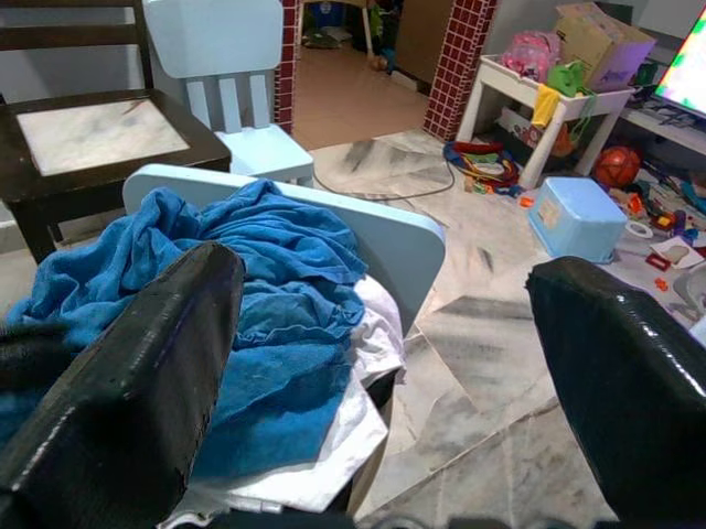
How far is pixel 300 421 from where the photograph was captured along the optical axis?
0.321 m

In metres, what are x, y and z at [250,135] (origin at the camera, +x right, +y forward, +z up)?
(-0.302, 1.340, 0.379)

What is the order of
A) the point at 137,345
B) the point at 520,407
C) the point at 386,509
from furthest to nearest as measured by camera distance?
1. the point at 520,407
2. the point at 386,509
3. the point at 137,345

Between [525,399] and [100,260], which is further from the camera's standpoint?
[525,399]

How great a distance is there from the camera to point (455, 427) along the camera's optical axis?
105.7 centimetres

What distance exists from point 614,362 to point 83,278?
0.375 m

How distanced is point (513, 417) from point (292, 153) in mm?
909

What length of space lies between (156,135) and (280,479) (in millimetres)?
894

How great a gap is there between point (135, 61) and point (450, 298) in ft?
3.569

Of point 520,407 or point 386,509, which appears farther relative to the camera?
point 520,407

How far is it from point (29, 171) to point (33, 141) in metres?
0.116

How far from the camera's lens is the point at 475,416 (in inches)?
42.72

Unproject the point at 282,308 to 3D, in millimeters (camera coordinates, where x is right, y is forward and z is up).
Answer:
(-51, 334, -34)

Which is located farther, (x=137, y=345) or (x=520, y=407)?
(x=520, y=407)

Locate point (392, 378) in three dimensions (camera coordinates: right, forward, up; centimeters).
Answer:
(3.5, 39.3, -10.2)

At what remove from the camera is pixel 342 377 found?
0.354 metres

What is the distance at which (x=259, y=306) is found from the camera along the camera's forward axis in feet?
1.077

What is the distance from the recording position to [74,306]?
0.335 m

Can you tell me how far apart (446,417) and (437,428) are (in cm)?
3.9

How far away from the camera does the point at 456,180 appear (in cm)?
183.7

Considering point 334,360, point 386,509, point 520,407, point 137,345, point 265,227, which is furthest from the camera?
point 520,407

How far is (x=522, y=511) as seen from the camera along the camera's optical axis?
3.066 ft

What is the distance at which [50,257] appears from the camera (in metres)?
0.340
